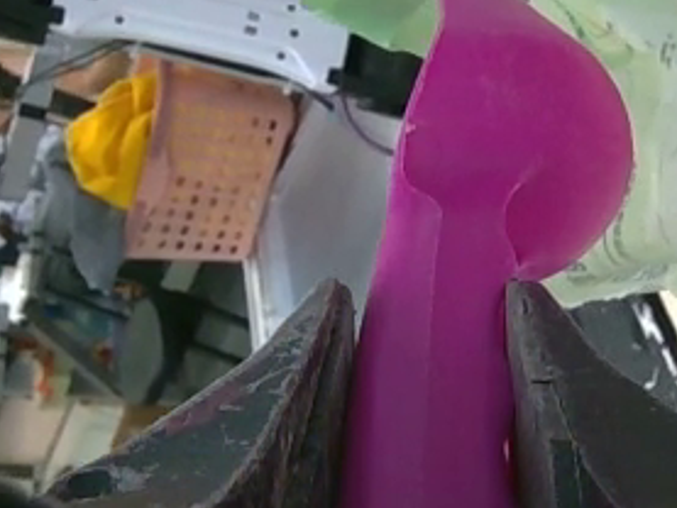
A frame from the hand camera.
the surface at (x=453, y=84) distance from viewpoint: 17.8 cm
depth at the surface at (x=179, y=301): 259.2 cm
closer one (the surface at (x=362, y=172), the surface at (x=531, y=479)): the surface at (x=531, y=479)
the surface at (x=475, y=306) distance from lens: 13.6 cm
the surface at (x=580, y=181) distance from lens: 18.0 cm
